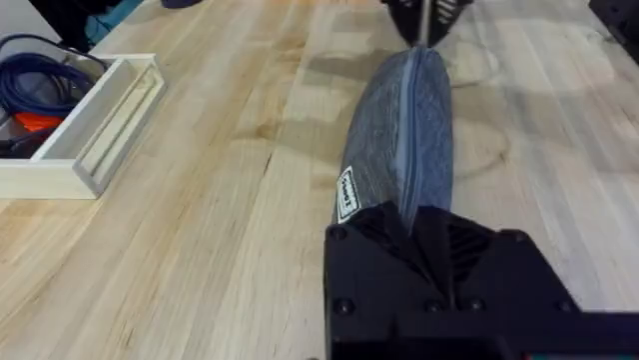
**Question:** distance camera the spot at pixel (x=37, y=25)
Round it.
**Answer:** The depth is 15 inches.

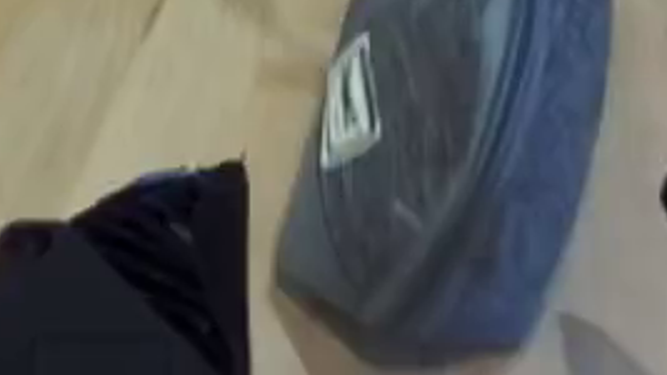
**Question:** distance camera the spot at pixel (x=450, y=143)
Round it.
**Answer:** The depth is 8 inches.

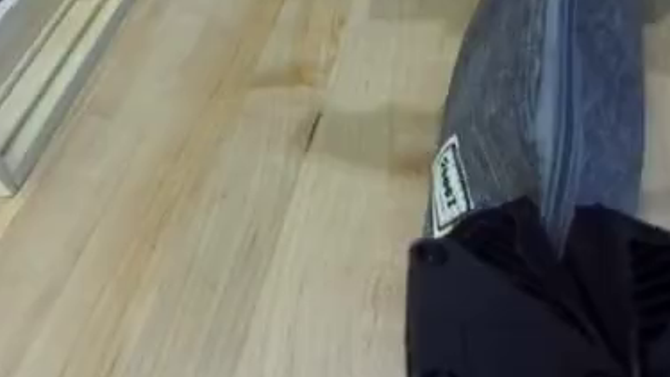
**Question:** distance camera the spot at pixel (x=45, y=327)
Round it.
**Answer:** The depth is 11 inches.

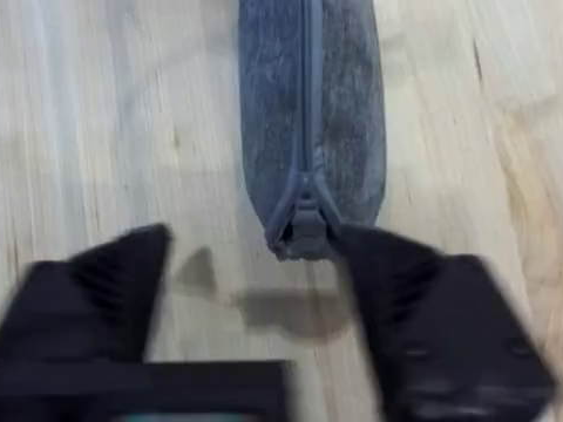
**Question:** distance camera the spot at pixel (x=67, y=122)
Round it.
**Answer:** The depth is 12 inches.

